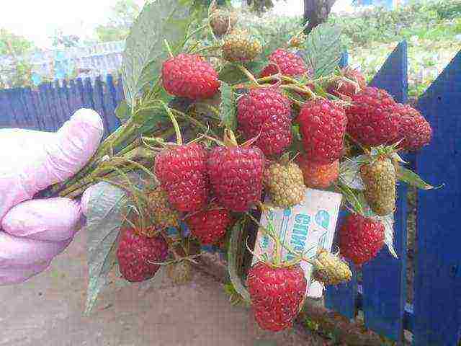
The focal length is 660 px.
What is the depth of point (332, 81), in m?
0.347
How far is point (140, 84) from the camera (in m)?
0.398
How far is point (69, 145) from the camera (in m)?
0.421
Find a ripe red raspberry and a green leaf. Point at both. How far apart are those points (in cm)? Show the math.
Ripe red raspberry: pixel (276, 295), depth: about 31.0 cm
Green leaf: pixel (102, 236), depth: about 36.5 cm
Gap across the image: about 9.5 cm
Depth gap = 36.5 - 31.0 = 5.5 cm
Total distance = sqrt(gap across the image^2 + depth gap^2) = sqrt(9.5^2 + 5.5^2) = 11.0 cm
